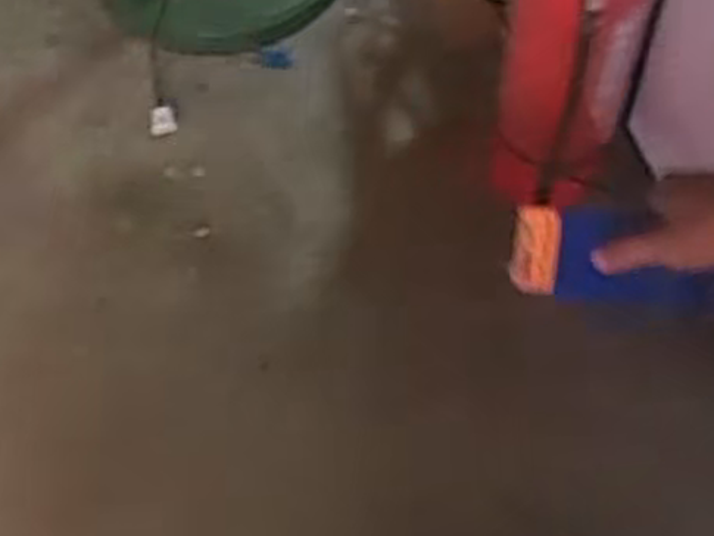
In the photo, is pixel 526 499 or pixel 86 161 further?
pixel 86 161

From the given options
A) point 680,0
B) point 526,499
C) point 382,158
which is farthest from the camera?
point 382,158

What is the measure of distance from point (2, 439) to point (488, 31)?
102.1cm

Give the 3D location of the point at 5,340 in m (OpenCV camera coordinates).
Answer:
(-0.509, 0.105, 1.692)

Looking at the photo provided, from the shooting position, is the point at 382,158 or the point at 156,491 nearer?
the point at 156,491

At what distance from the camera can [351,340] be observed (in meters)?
1.652

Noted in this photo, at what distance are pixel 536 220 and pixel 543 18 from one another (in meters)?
0.660

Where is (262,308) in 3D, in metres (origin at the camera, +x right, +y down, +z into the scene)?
(-0.138, 0.059, 1.700)

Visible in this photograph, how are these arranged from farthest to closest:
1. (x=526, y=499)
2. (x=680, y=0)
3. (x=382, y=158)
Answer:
(x=382, y=158)
(x=526, y=499)
(x=680, y=0)

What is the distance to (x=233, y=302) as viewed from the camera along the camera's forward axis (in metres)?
1.711

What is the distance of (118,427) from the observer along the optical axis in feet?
5.319

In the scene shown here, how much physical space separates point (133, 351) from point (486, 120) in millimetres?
674

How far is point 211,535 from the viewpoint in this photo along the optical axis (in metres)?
1.538

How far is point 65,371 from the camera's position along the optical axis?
1679mm

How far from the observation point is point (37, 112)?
6.215 ft

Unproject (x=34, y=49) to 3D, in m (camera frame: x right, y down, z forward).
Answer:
(-0.541, -0.368, 1.939)

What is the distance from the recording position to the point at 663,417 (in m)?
1.553

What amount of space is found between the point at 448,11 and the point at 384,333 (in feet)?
2.078

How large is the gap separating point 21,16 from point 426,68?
0.701m

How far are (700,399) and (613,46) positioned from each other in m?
0.516

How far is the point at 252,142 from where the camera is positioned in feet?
6.095

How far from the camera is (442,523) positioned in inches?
59.19

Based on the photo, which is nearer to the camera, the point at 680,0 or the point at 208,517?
the point at 680,0
